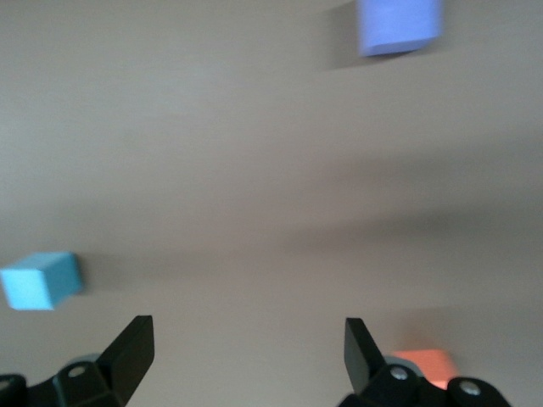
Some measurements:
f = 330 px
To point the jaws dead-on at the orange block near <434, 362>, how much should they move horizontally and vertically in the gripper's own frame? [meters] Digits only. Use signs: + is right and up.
(0.228, -0.181)

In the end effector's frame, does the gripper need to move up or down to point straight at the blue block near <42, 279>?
down

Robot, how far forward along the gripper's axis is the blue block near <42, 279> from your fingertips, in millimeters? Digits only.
263

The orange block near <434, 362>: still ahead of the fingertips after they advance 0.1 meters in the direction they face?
Yes

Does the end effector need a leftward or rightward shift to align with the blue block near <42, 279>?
left

